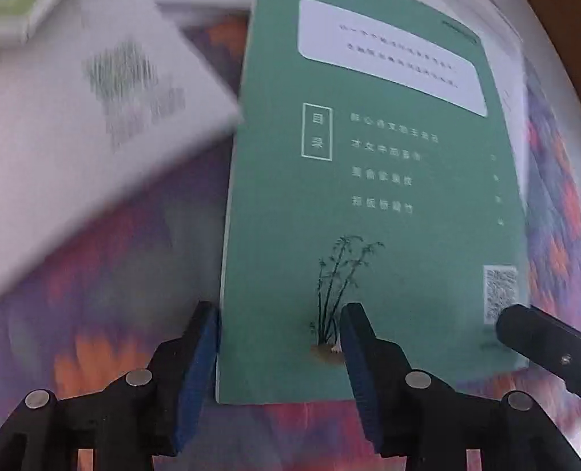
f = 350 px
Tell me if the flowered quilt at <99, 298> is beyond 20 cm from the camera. no
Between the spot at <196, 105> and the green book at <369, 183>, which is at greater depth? Comparing how far the spot at <196, 105> and the green book at <369, 183> are from the camera, the farther is the green book at <369, 183>.
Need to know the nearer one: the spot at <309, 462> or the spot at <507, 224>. Between the spot at <309, 462> and the spot at <507, 224>, the lens is nearest to the spot at <309, 462>.
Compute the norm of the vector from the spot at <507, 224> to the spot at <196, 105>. The spot at <507, 224> and the spot at <196, 105> are 18.3 cm apart.
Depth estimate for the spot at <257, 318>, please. The spot at <257, 318> sits 12.9 cm from the camera.
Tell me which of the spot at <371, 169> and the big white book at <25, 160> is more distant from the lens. From the camera's viewpoint, the farther of the spot at <371, 169> and the big white book at <25, 160> is the spot at <371, 169>.
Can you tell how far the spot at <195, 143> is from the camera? The camera sees the spot at <195, 143> at a depth of 13.2 cm.
